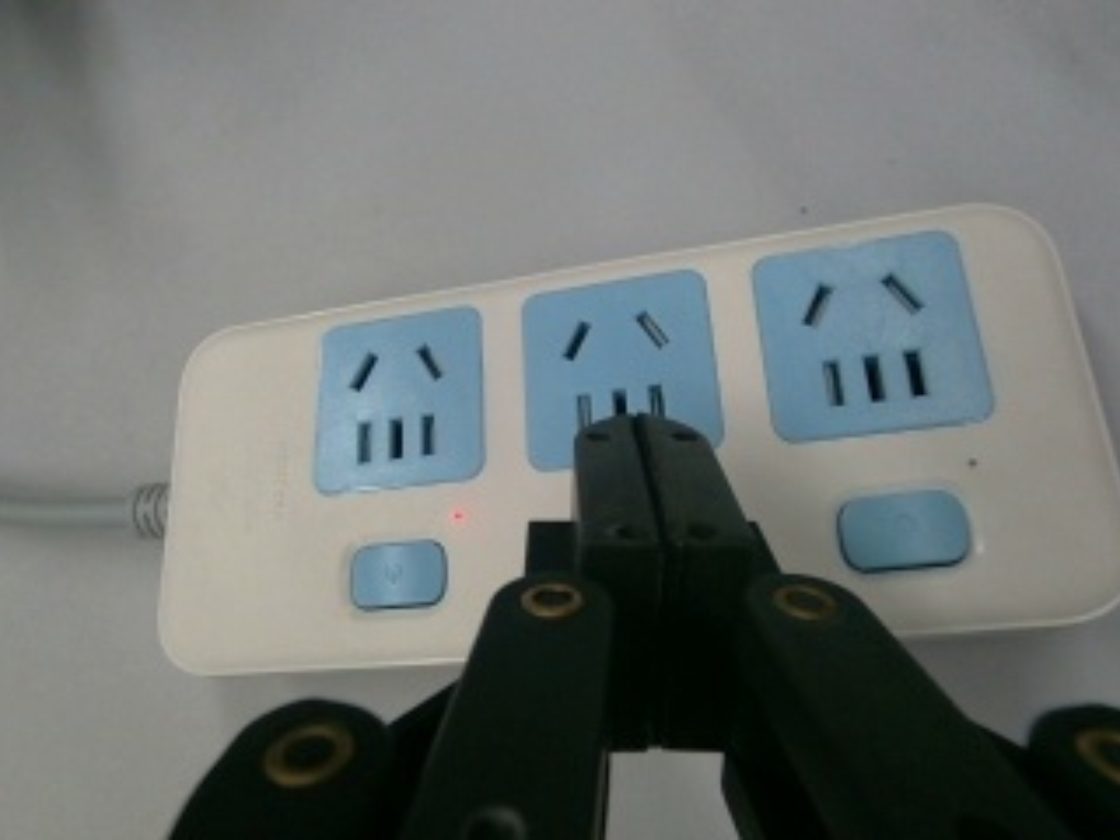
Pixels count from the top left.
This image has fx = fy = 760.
Find the true width of the blue switch at [904, 530]. I need it in cm.
1.1 cm.
Figure out the length of the blue switch at [904, 530]. I need it in cm.
1.8 cm.
